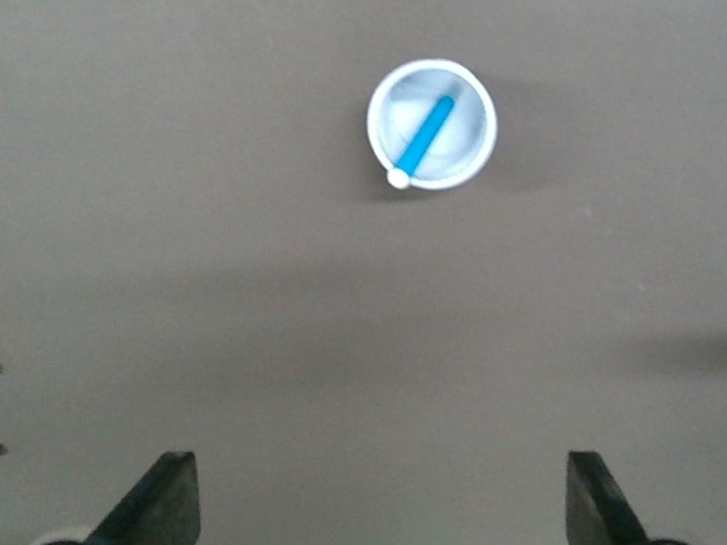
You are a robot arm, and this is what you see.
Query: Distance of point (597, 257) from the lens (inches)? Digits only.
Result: 21.8
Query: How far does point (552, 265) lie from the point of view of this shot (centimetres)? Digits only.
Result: 56.2
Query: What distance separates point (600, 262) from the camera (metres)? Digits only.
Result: 0.555
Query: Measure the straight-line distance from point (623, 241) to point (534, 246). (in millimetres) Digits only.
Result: 79
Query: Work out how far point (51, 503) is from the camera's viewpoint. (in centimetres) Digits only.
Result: 73.8
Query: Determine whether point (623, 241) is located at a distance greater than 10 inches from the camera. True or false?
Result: True.
